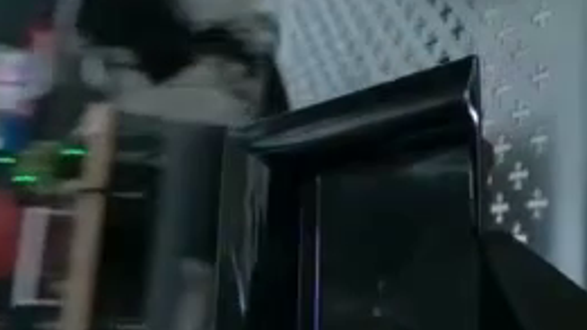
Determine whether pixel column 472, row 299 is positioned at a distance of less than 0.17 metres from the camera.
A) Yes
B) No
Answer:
A)
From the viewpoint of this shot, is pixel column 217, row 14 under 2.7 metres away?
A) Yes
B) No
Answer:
B)
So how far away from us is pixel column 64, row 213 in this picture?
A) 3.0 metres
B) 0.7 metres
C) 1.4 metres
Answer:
A)
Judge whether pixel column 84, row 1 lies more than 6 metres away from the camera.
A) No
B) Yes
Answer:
A)
